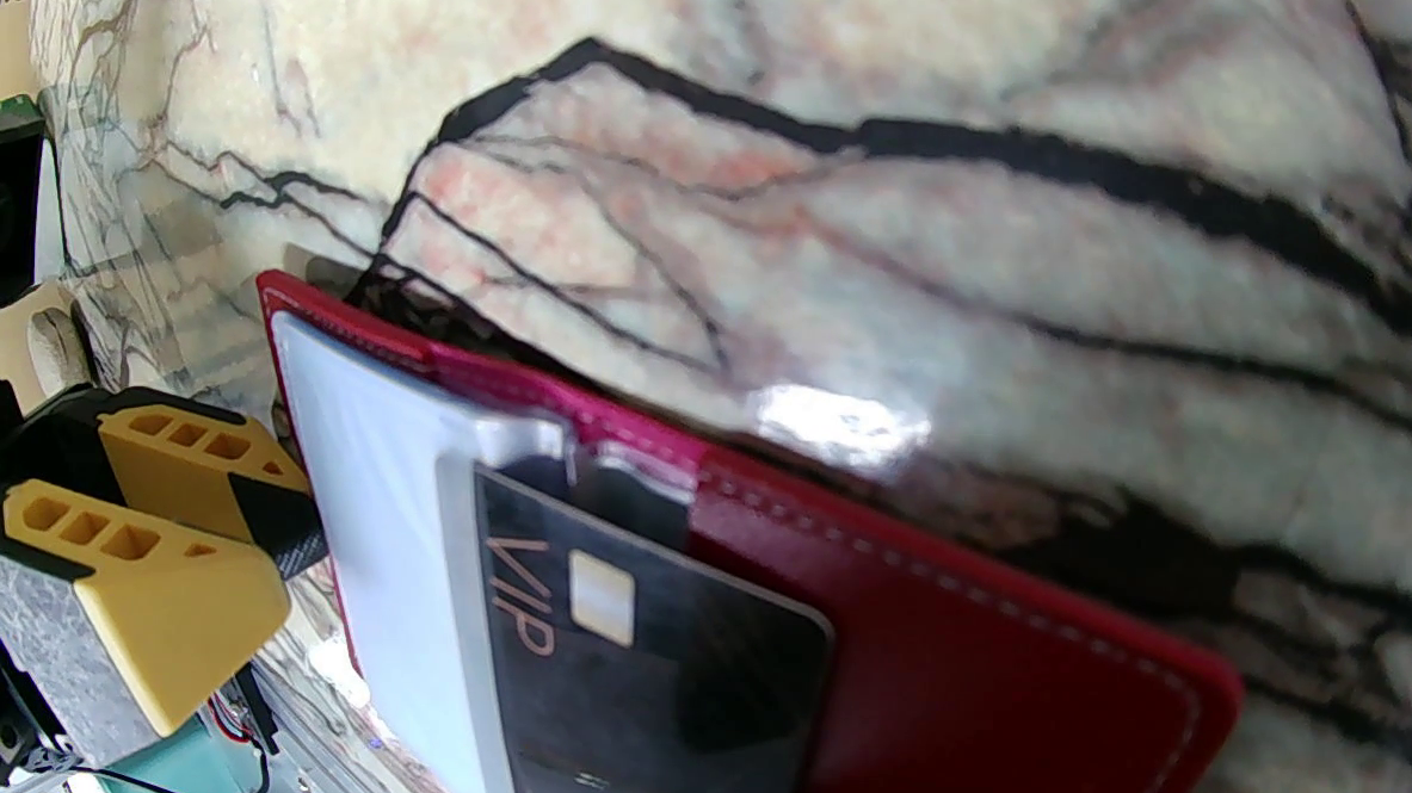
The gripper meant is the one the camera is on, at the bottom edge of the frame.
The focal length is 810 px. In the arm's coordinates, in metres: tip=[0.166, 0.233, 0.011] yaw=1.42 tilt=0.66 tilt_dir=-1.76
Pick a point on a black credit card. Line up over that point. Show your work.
Black credit card: pixel (660, 685)
Going straight down, the gripper lands at: (717, 780)
Error right in the image ≈ -0.009 m
Error up in the image ≈ 0.014 m
Image right, in the arm's axes = (cos(yaw), sin(yaw)) = (cos(1.42), sin(1.42)) = (0.150, 0.989)
Image up, in the arm's axes = (-sin(yaw), cos(yaw)) = (-0.989, 0.150)
Move = error right * image right + error up * image up = -0.009 * (0.150, 0.989) + 0.014 * (-0.989, 0.150) = (-0.015, -0.007) m
Target = tip + move = (0.166, 0.233) + (-0.015, -0.007) = (0.151, 0.226) m
Length of the move = sqrt((-0.015)^2 + (-0.007)^2) = 0.017 m
Lined up already (within 0.02 m)? 0.017 < 0.02, so yes
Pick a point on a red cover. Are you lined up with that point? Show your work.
Red cover: pixel (1016, 728)
Going straight down, the gripper lands at: (717, 780)
Error right in the image ≈ 0.031 m
Error up in the image ≈ 0.027 m
Image right, in the arm's axes = (cos(yaw), sin(yaw)) = (cos(1.42), sin(1.42)) = (0.150, 0.989)
Image up, in the arm's axes = (-sin(yaw), cos(yaw)) = (-0.989, 0.150)
Move = error right * image right + error up * image up = 0.031 * (0.150, 0.989) + 0.027 * (-0.989, 0.150) = (-0.022, 0.035) m
Target = tip + move = (0.166, 0.233) + (-0.022, 0.035) = (0.144, 0.268) m
Length of the move = sqrt((-0.022)^2 + 0.035^2) = 0.041 m
Lined up (within 0.02 m)? 0.041 >= 0.02, so no
